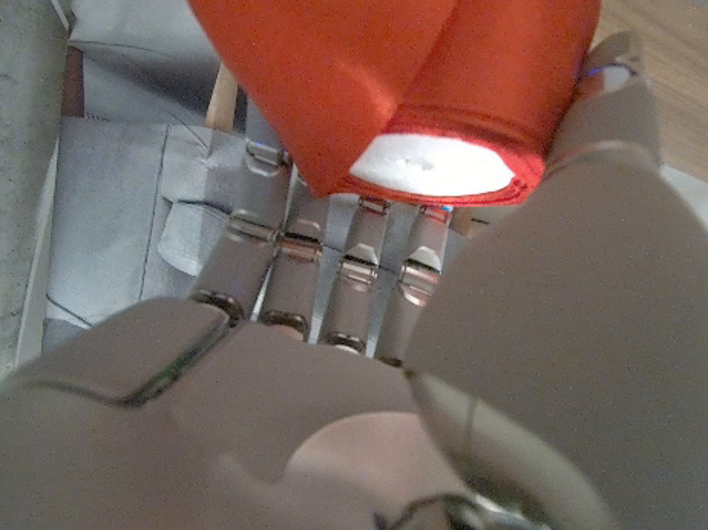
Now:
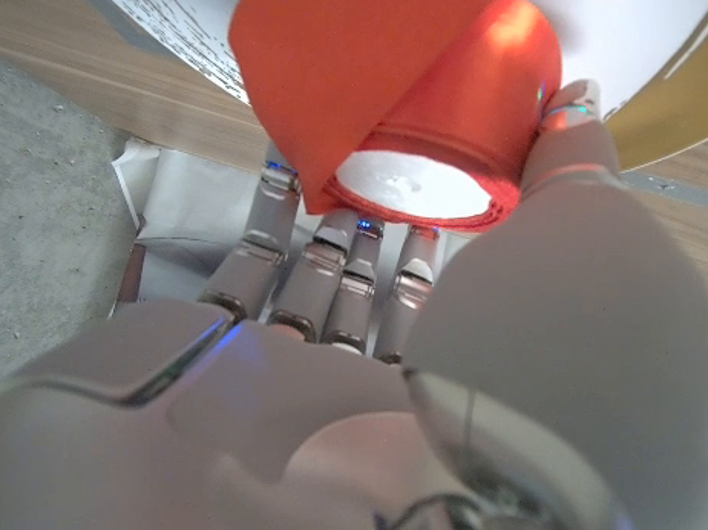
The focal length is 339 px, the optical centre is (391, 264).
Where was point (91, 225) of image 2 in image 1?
[6, 19]
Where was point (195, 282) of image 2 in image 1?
[147, 101]
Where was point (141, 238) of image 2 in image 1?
[74, 41]
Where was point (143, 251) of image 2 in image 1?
[79, 58]
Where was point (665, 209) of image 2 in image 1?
[646, 3]
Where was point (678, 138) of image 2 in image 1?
out of view
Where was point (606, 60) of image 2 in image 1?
out of view
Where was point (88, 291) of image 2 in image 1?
[24, 106]
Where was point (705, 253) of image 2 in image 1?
[675, 76]
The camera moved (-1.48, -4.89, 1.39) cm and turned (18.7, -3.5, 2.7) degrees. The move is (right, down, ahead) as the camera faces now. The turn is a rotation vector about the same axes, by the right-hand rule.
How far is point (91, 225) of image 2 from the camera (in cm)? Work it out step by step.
In image 1: (6, 19)
Lens distortion: small, but non-square pixels can throw off triangulation
Estimated depth ≈ 47.3 cm
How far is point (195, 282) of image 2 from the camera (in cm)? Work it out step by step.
In image 1: (147, 101)
Lens distortion: small, but non-square pixels can throw off triangulation
Estimated depth ≈ 47.0 cm
